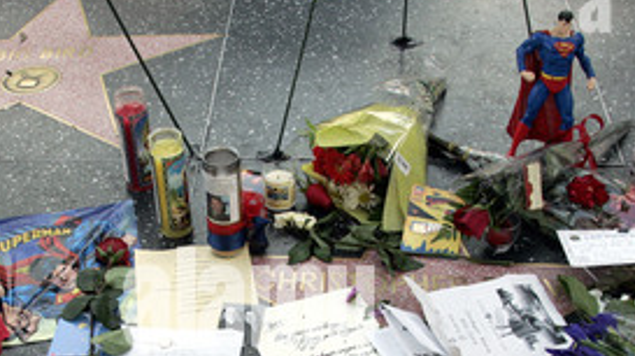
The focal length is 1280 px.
Between the brass star on sidewalk @ (x=36, y=70) and the comic book cover @ (x=45, y=261), the nearer to the camera turns out to be the comic book cover.
